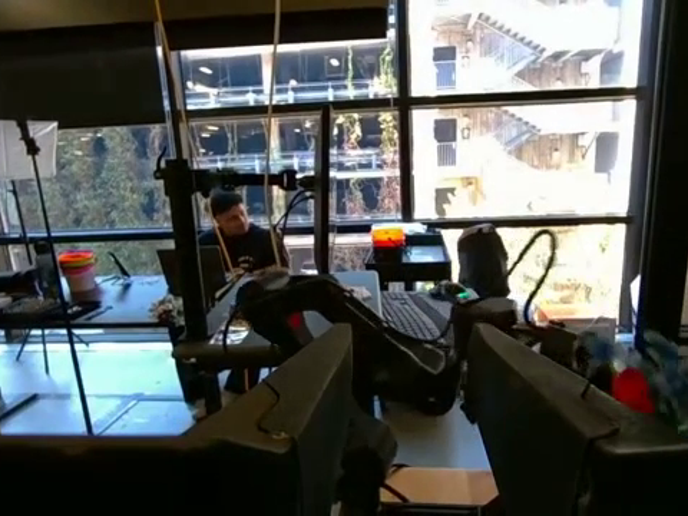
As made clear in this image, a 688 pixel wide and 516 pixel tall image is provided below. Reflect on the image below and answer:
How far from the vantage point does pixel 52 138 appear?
303.2cm

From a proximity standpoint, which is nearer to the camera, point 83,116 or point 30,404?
point 30,404

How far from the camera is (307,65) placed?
10.380 ft

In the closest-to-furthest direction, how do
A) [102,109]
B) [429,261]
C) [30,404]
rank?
[429,261]
[30,404]
[102,109]

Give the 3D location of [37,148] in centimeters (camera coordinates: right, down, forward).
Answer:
(-184.6, -66.3, 291.0)

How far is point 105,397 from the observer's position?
9.047 ft

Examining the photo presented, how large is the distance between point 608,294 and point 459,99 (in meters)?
1.68

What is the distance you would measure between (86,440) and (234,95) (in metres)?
3.45

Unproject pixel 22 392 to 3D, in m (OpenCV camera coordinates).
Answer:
(-1.941, 0.812, 2.897)

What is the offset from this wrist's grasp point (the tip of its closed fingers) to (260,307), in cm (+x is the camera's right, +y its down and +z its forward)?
(-12.5, 4.4, 50.6)

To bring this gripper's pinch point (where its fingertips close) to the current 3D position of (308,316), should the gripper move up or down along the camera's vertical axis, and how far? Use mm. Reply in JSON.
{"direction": "down", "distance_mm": 57}

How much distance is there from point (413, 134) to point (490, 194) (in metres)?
0.67

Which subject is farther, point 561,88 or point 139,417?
point 561,88

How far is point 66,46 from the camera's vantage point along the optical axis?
125.32 inches

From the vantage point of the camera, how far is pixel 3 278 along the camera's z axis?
2.22 meters

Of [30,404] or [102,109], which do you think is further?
[102,109]

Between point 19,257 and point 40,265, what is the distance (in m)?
1.41

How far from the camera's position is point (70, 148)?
10.989 ft

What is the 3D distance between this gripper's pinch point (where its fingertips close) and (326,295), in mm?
498

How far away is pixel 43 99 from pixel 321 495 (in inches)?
155.17

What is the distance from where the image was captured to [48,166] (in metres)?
3.07

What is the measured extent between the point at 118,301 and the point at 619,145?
3.07m

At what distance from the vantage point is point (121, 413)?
2585mm

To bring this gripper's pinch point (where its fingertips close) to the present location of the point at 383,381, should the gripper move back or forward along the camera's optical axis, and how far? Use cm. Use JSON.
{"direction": "forward", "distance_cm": 49.8}

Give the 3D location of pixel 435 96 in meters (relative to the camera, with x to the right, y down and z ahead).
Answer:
(0.604, -1.063, 3.036)

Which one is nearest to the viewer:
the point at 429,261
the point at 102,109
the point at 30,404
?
the point at 429,261

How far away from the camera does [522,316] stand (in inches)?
20.92
